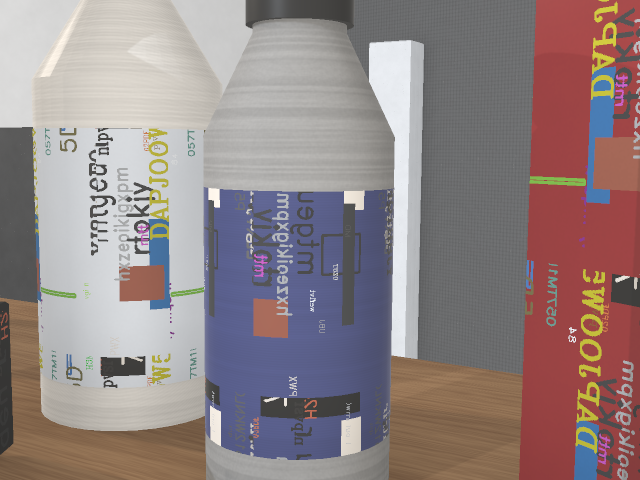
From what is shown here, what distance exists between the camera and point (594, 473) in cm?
20.5

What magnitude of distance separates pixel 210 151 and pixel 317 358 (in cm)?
6.1

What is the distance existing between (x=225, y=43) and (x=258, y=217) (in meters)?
2.90

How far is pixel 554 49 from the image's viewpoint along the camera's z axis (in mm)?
209

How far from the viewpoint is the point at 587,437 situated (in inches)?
8.12

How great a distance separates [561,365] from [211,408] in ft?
0.31

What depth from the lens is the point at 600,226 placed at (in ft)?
0.65

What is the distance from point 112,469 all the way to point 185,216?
8.5cm

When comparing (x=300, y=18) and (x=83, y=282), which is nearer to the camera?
(x=300, y=18)

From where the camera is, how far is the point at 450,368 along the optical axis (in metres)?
0.36

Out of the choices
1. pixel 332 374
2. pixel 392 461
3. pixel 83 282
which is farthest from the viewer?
pixel 83 282

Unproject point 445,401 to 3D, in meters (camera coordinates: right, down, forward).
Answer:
(0.048, 0.062, 0.311)

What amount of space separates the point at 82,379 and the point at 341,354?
10.8 cm

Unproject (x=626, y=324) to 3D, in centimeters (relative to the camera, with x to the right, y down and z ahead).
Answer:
(7.3, 2.0, 19.4)

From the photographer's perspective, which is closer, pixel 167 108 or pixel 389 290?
pixel 389 290

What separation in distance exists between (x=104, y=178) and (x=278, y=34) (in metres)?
0.09

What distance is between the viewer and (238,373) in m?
0.21

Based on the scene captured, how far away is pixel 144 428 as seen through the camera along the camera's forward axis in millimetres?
277

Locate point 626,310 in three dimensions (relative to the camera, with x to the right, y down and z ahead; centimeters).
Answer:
(7.3, 1.7, 19.4)

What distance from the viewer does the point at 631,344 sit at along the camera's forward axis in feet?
0.64

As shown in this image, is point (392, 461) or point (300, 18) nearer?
point (300, 18)

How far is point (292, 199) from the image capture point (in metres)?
0.20

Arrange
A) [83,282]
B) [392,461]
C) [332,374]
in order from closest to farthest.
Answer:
[332,374] → [392,461] → [83,282]
